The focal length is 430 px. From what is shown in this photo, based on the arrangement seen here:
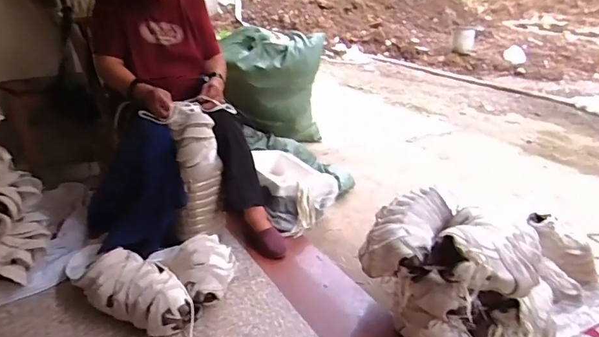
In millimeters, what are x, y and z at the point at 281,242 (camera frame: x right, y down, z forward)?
(-61, 247, 1432)

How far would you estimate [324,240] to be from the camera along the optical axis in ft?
4.96

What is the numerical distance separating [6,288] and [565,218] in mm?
2092

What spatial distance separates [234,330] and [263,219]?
0.42 m

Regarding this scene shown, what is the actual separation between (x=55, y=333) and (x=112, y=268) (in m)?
0.20

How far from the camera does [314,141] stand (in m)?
2.44

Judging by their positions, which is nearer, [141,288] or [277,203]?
[141,288]

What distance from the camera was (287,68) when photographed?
7.109ft

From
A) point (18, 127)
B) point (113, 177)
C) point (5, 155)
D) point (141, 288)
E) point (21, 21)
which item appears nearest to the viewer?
point (141, 288)

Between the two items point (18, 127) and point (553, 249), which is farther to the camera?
point (18, 127)

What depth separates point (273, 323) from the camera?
1.15 meters

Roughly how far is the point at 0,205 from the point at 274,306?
2.688ft

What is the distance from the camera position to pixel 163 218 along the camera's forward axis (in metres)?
1.37

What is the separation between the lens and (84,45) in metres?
1.54

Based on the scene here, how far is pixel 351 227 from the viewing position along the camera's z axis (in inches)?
61.30

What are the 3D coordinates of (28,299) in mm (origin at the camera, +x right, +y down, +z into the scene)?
(-741, 356, 1168)

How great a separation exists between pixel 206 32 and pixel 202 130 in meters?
0.50

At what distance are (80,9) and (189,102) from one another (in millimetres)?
674

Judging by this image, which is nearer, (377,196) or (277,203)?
(277,203)

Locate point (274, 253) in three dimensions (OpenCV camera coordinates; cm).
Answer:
(-8.2, 28.3, 142.8)

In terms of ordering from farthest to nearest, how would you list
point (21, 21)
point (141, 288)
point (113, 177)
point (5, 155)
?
point (21, 21)
point (113, 177)
point (5, 155)
point (141, 288)

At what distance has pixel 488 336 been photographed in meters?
1.01

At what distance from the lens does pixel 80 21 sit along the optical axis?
151.1cm
